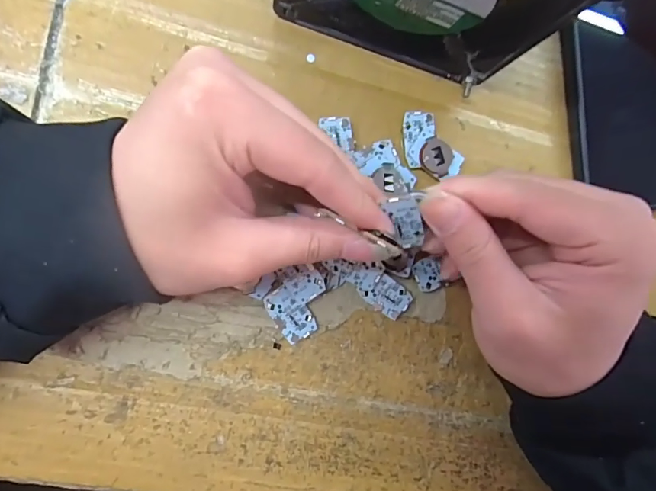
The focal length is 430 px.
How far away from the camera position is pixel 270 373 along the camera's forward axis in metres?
0.223

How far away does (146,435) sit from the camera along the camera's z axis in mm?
210

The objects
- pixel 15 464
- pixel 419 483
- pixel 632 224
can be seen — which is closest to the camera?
pixel 632 224

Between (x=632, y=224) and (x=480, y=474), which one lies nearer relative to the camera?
(x=632, y=224)

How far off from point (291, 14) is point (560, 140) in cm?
17.1

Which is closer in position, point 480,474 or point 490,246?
point 490,246

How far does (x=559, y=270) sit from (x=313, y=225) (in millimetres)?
93

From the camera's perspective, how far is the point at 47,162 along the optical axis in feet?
0.492

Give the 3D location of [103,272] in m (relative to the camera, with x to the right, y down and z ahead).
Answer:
(-0.073, 0.009, 0.139)

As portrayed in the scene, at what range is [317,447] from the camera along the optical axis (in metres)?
0.227

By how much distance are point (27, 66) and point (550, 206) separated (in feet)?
0.777

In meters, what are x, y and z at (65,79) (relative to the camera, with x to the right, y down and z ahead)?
(-0.126, -0.080, 0.204)

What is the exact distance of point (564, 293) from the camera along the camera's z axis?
156 millimetres

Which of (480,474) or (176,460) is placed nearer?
(176,460)

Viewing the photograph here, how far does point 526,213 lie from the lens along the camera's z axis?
0.155 m

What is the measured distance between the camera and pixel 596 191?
16.4 centimetres

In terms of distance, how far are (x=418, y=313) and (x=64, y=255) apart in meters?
0.173

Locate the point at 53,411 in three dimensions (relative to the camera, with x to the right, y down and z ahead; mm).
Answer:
(-131, 79, 203)

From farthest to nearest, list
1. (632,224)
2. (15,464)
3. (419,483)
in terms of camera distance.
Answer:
(419,483) > (15,464) > (632,224)

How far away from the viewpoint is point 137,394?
210 mm

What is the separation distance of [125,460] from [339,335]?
4.80 inches

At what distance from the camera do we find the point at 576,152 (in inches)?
9.87

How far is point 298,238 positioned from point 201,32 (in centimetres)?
13.1
